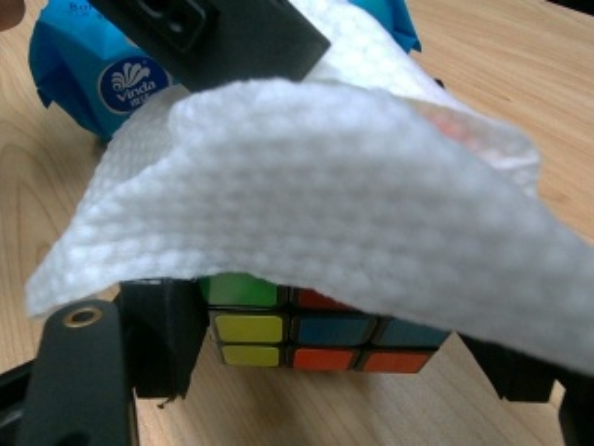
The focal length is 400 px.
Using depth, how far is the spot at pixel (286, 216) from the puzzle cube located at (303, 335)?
4.1cm
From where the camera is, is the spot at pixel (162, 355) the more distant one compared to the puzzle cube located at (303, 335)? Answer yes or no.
No
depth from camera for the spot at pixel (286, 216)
6.3cm
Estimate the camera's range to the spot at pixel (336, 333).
9.2cm
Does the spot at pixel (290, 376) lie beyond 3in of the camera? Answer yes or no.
Yes
